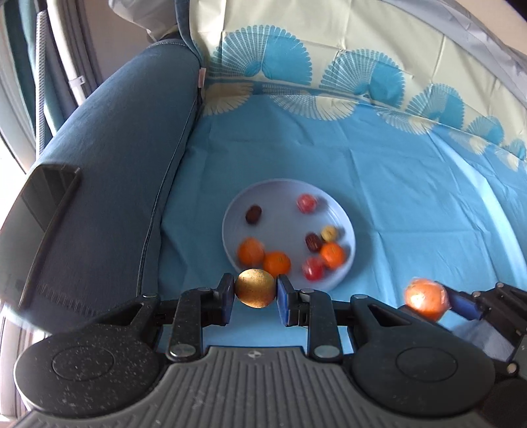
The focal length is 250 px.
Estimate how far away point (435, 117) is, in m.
0.595
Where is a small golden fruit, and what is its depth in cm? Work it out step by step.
Location: (255, 287)
Edges: (255, 268), (255, 307)
Apparent size = 307 - 268 = 39 px
Real size: about 2.2 cm
Depth = focal length * real size / apparent size = 250 * 2.2 / 39 = 14.1 cm
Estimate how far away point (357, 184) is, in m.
0.448
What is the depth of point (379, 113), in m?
0.592
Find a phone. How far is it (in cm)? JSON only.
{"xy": [50, 177], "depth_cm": 19.4}
